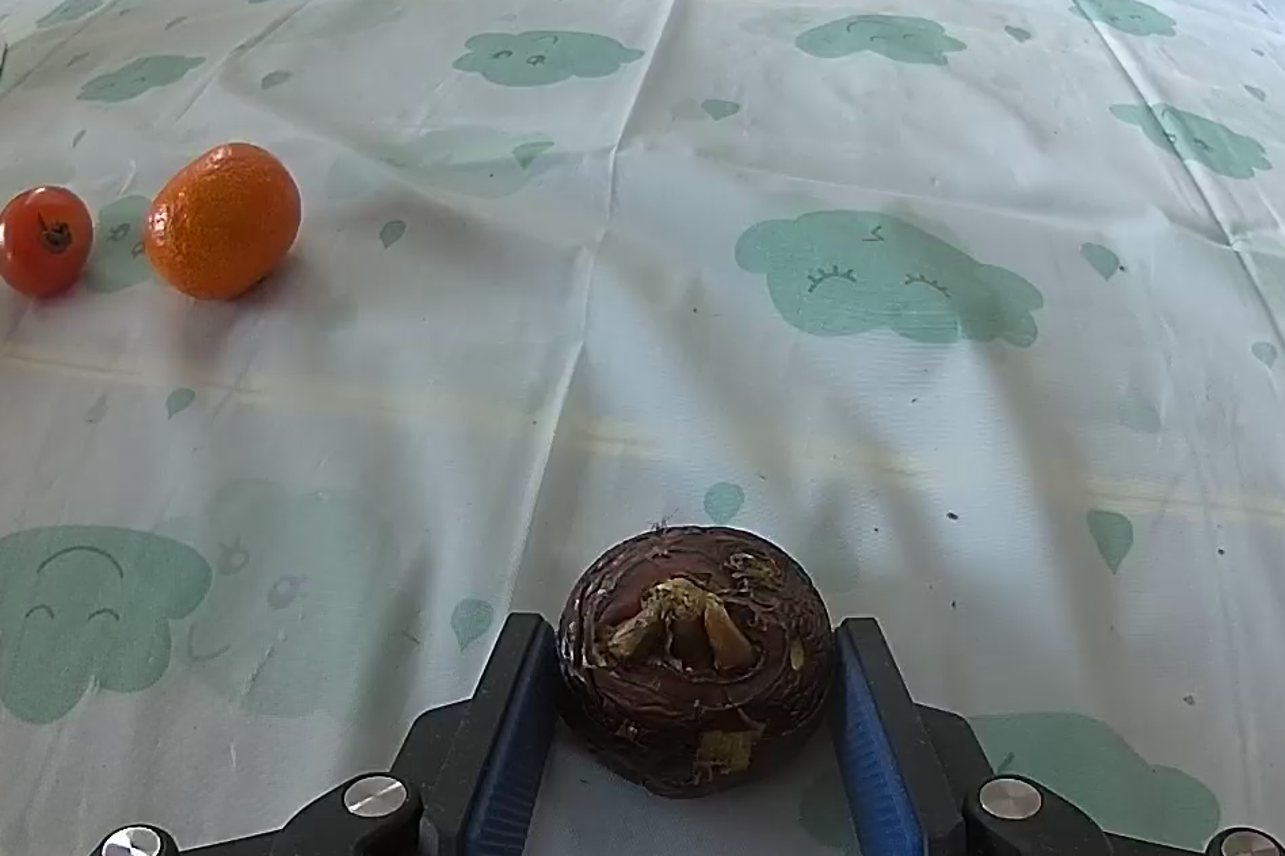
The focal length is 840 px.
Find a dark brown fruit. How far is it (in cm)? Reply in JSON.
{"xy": [694, 677], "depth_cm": 10.5}
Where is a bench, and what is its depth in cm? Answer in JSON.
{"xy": [819, 156], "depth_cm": 21.9}
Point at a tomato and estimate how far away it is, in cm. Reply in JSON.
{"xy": [41, 237], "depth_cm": 17.3}
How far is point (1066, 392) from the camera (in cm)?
16.5
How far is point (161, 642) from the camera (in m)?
0.12
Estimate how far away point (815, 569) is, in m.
0.14
